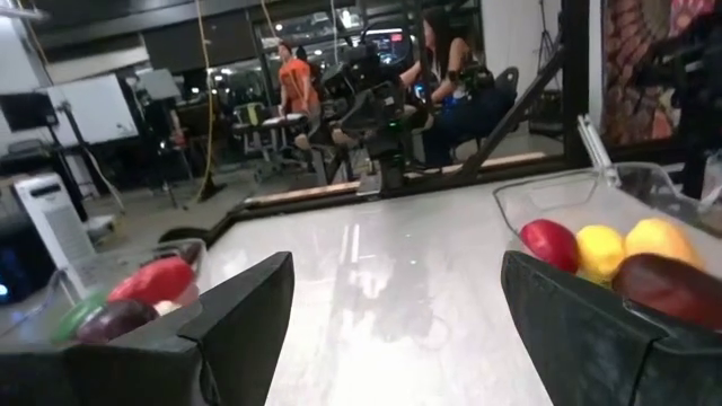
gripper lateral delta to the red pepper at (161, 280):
Left 21.7 centimetres.
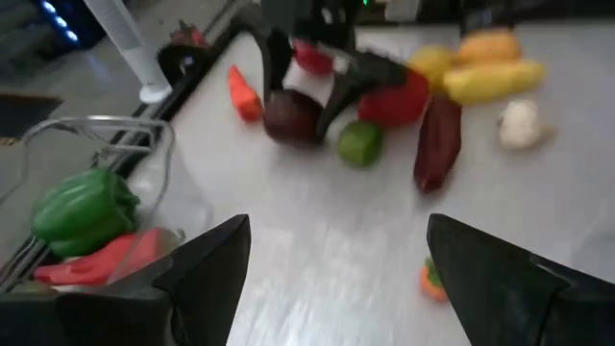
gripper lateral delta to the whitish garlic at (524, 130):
Right 19.5 centimetres.
